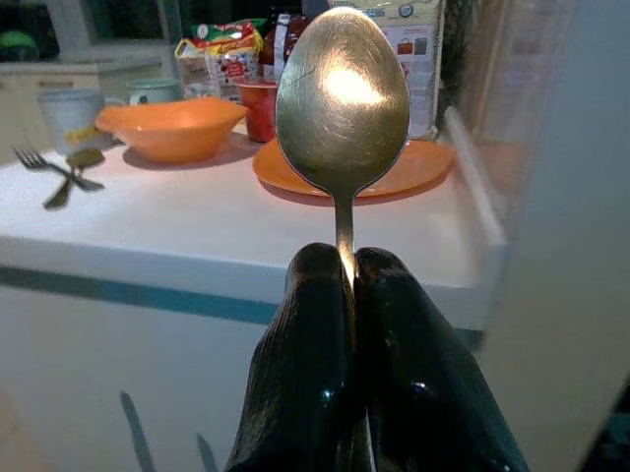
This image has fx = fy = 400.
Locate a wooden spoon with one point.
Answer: I'd need a view that shows the wooden spoon, and this one doesn't.
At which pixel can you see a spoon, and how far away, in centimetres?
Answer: (342, 101), 11.4cm
